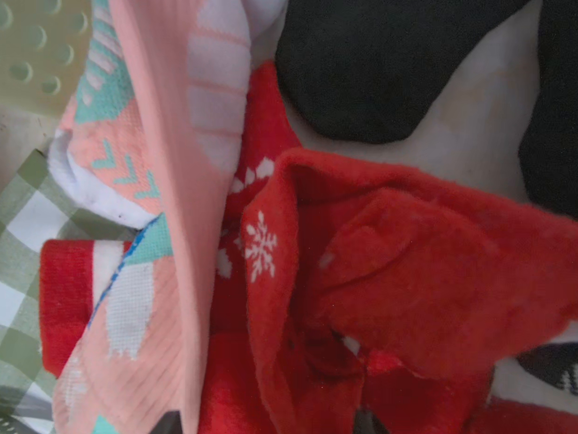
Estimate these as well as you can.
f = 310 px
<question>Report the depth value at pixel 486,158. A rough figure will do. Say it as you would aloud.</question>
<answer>six inches</answer>
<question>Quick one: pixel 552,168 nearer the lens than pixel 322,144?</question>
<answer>yep</answer>
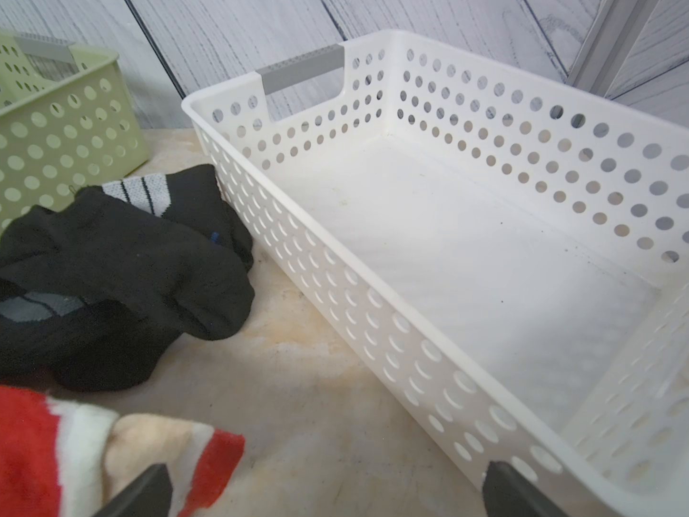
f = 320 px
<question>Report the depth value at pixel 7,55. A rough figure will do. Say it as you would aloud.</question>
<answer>thirteen inches</answer>
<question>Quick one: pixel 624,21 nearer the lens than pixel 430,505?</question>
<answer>nope</answer>
